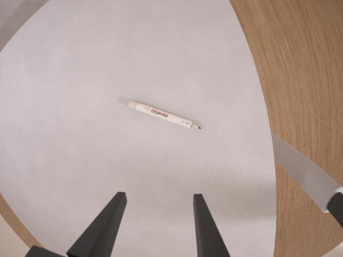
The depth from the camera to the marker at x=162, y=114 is 24.6cm.
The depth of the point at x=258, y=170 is 28.0cm.
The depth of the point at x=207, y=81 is 23.9cm.
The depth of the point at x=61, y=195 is 32.7cm.
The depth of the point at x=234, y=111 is 25.1cm.
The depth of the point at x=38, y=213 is 36.7cm.
